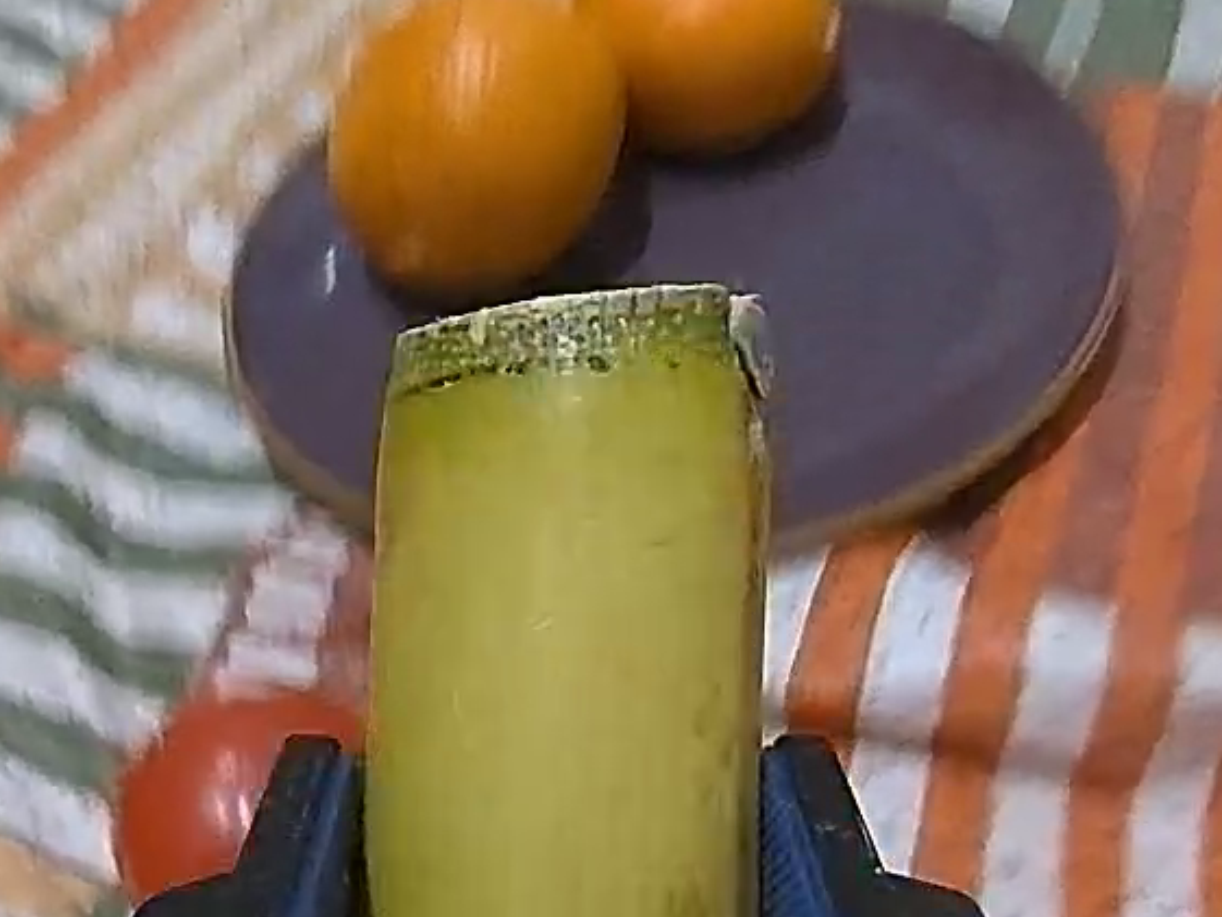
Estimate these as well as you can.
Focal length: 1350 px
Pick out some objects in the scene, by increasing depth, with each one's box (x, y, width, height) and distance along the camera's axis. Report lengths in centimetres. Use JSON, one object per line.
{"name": "red tomato", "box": [115, 690, 247, 205], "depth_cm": 17.9}
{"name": "purple plate", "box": [227, 2, 895, 547], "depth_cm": 27.2}

